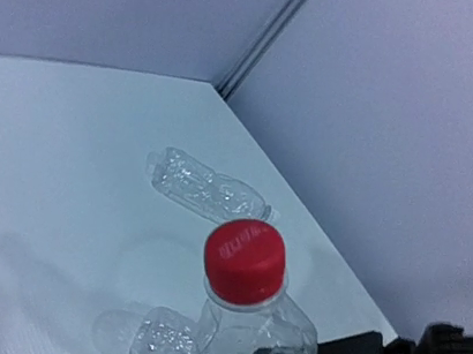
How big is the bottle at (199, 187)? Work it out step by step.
Actual span ≈ 20.6 cm
Endpoints: (147, 160), (264, 221)
Span in the image = √((264 - 147)² + (221 - 160)²) = 132 px
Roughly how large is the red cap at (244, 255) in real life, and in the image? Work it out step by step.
Actual span ≈ 3.5 cm
Endpoints: (244, 219), (244, 304)
Span in the image = 304 - 219 = 85 px
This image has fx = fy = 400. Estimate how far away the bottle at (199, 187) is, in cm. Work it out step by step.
Distance = focal length · actual span / span in the image = 400 · 20.6 / 132 = 62.4 cm
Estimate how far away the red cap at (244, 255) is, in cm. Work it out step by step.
Distance = focal length · actual span / span in the image = 400 · 3.5 / 85 = 16.5 cm
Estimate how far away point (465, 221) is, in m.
0.62
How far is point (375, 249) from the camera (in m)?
0.74
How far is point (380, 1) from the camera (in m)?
0.68
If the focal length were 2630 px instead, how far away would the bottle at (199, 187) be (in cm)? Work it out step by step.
Distance = focal length · actual span / span in the image = 2630 · 20.6 / 132 = 410.4 cm
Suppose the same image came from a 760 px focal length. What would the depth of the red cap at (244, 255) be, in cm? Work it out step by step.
Distance = focal length · actual span / span in the image = 760 · 3.5 / 85 = 31.3 cm
